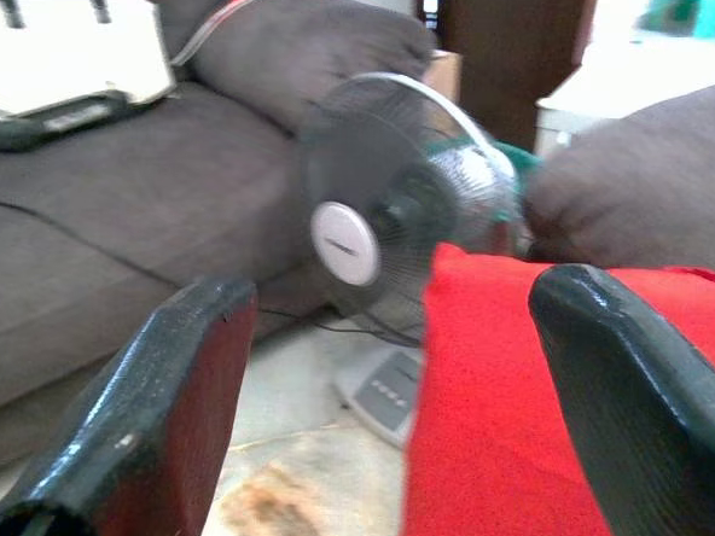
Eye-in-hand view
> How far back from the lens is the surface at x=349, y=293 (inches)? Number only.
23.6
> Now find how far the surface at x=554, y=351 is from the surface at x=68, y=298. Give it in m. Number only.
0.657
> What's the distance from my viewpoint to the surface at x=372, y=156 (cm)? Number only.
53.0
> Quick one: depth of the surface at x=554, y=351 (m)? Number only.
0.093
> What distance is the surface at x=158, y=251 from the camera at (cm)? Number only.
65.3
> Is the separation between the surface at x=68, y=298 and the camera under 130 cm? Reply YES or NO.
YES
